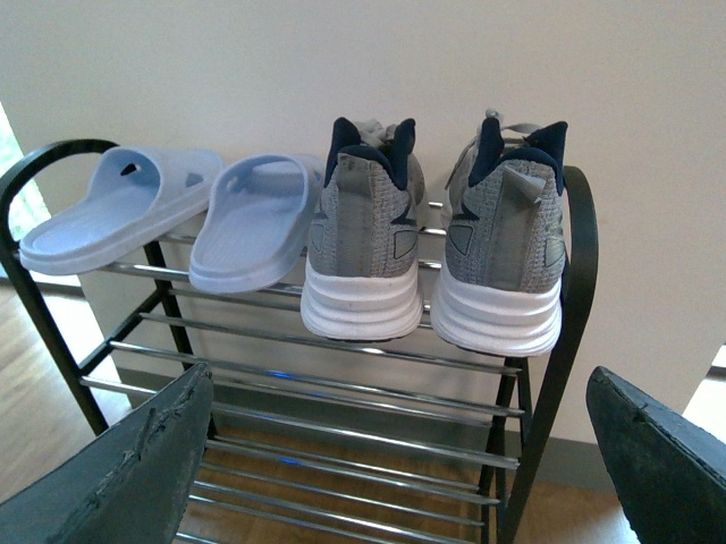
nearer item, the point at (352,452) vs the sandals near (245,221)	sandals near (245,221)
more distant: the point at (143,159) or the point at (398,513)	point at (398,513)
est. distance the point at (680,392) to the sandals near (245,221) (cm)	59.9
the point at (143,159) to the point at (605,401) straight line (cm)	47.8
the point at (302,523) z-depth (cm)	71.9
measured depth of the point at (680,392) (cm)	59.8
